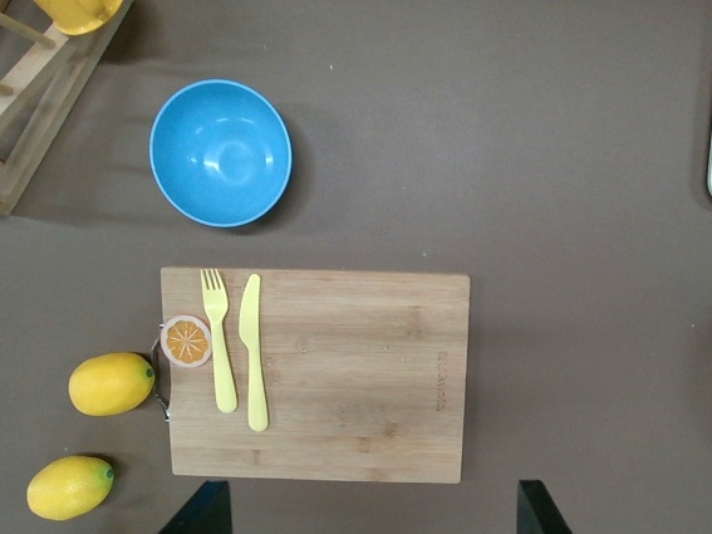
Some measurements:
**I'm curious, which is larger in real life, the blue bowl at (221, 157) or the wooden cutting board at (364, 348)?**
the wooden cutting board

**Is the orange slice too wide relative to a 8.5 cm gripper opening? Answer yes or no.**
no

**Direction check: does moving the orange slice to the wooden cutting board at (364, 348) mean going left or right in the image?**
right

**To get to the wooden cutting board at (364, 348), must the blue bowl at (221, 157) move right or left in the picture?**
right

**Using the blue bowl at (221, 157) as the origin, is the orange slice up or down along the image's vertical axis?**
down

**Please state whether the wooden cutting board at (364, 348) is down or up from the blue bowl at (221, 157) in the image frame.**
down

